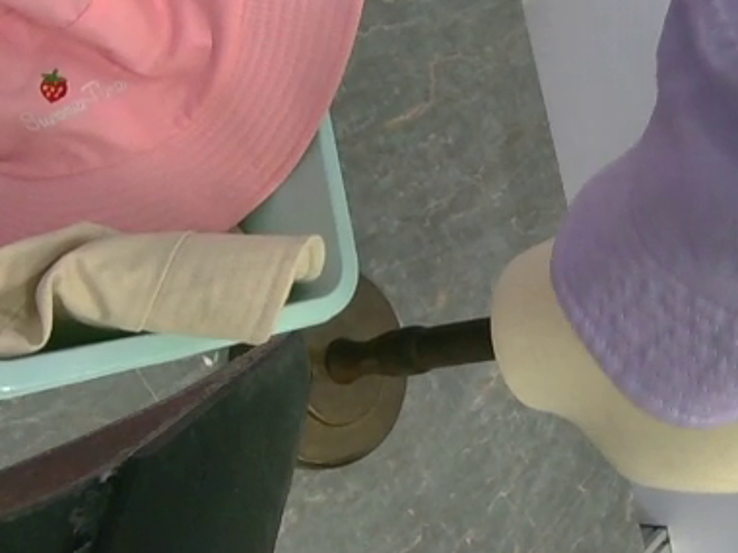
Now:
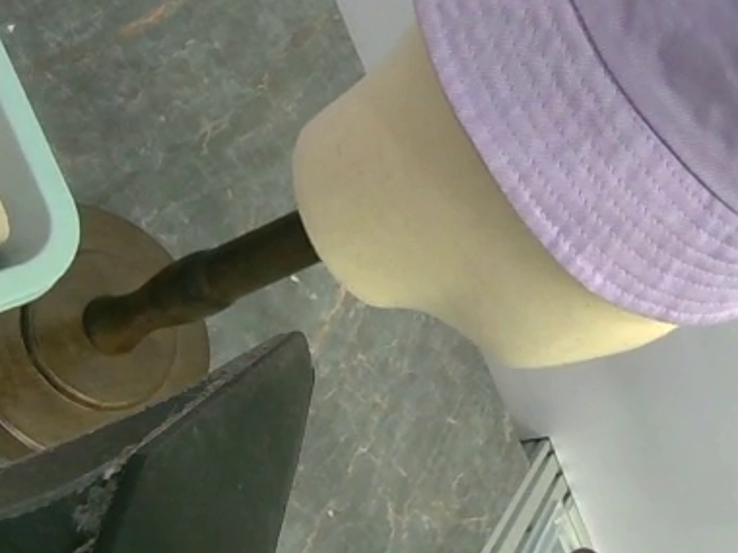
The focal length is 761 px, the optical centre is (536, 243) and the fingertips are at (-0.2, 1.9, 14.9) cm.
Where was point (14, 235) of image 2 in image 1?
[322, 275]
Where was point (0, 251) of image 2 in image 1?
[309, 285]
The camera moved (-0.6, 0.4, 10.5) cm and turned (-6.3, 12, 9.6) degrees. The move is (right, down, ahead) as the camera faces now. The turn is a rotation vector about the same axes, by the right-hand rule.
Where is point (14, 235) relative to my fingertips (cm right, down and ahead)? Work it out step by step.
Same point in image 1: (322, 275)
Lens distortion: small
Corrected for the turn = (322, 275) rotated by (6.3, -12, -9.6) degrees = (140, 243)
Disparity in x = 140 − 14 = 126 px
Pixels from centre = 140 − 536 = -396 px
Depth = (focal length × move right − pixels from centre × move ahead) ÷ disparity = (761 × (-0.6) − (-396) × 10.5) ÷ 126 = (-456.6 − (-4158)) ÷ 126 = 3701.4 ÷ 126 = 29.4 cm
Right of the camera ≈ -20.5 cm
Down from the camera ≈ -0.3 cm
From the fingertips = (right, down, depth) − fingertips = (-20.5, -0.3, 29.4) − (-0.2, 1.9, 14.9) = (-20.3, -2.2, 14.5) cm
Between the fingers? no
